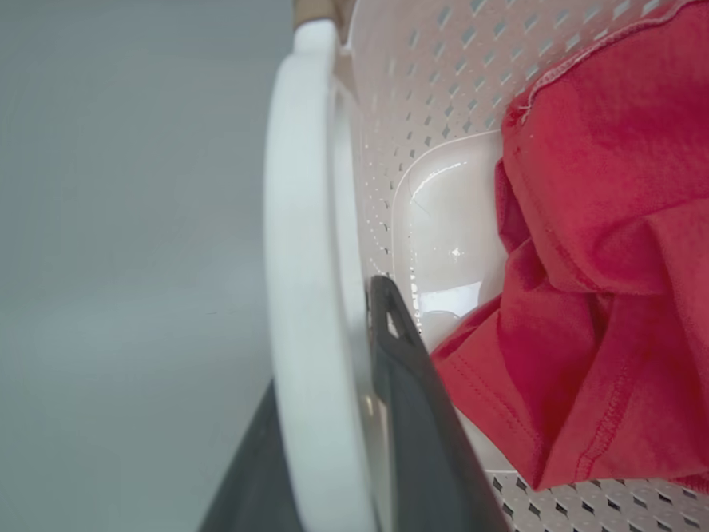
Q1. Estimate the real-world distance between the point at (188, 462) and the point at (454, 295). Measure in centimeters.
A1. 27.1 cm

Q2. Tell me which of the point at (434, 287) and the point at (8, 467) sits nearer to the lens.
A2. The point at (434, 287)

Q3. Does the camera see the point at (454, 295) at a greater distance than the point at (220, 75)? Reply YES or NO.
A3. NO

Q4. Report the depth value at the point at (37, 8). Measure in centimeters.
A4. 36.4 cm

